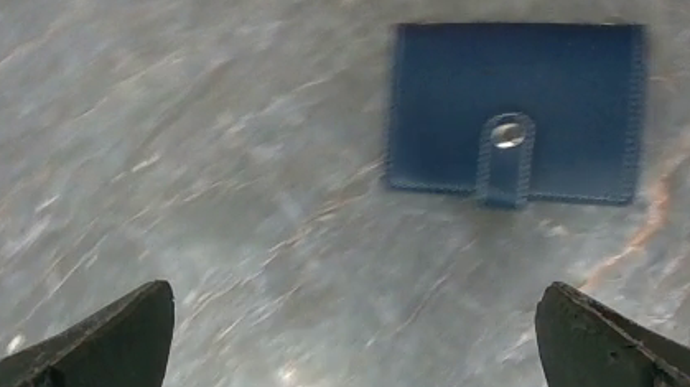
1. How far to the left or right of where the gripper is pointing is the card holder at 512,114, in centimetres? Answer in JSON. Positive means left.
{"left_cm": -6.6}
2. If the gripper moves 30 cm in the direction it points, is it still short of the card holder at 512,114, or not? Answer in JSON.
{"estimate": false}
